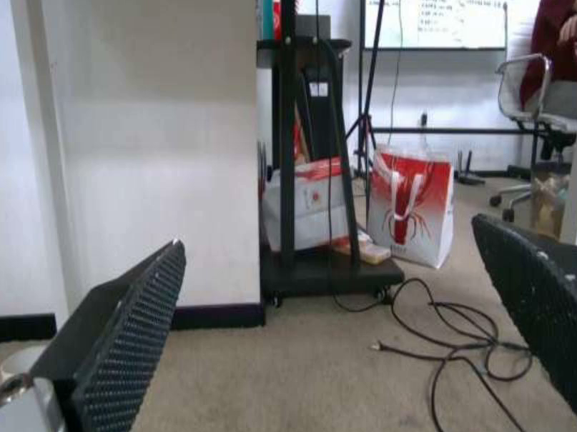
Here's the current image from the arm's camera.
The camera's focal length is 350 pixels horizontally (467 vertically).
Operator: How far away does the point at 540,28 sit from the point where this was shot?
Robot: about 168.1 centimetres
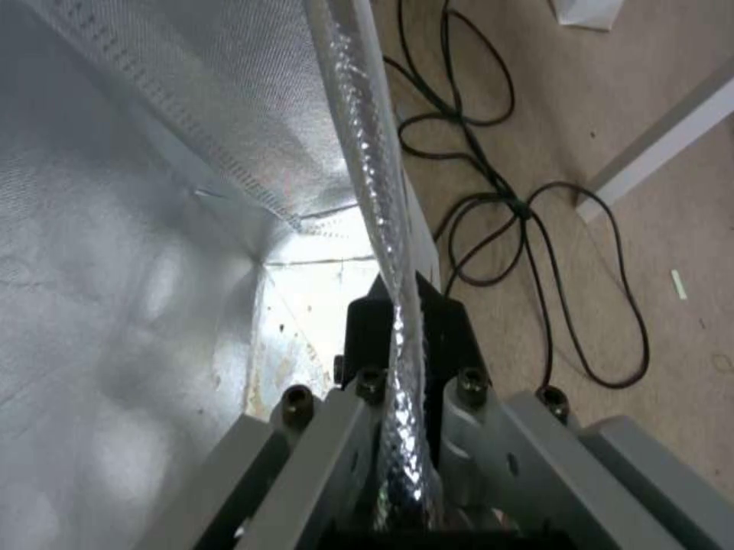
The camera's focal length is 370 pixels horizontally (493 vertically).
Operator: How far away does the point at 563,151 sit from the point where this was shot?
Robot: about 69.6 centimetres
